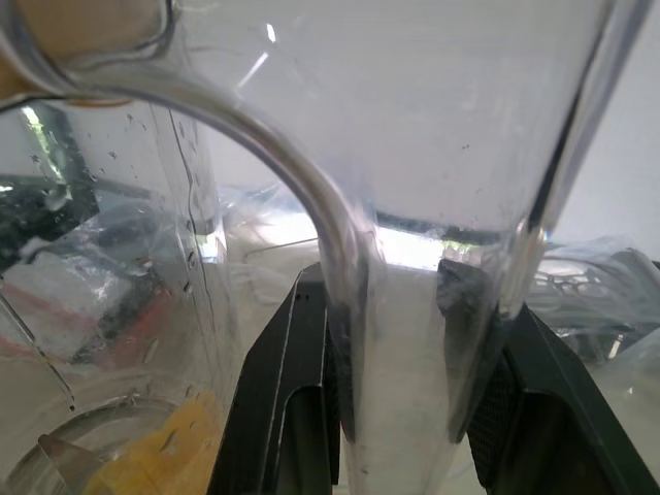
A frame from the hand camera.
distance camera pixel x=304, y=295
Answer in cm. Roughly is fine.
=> 7cm
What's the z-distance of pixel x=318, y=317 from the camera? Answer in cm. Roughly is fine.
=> 7cm
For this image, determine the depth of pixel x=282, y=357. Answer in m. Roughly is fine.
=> 0.06m
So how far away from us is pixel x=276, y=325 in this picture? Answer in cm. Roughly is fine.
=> 7cm
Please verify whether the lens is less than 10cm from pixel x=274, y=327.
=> yes
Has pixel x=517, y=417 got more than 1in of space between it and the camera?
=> yes
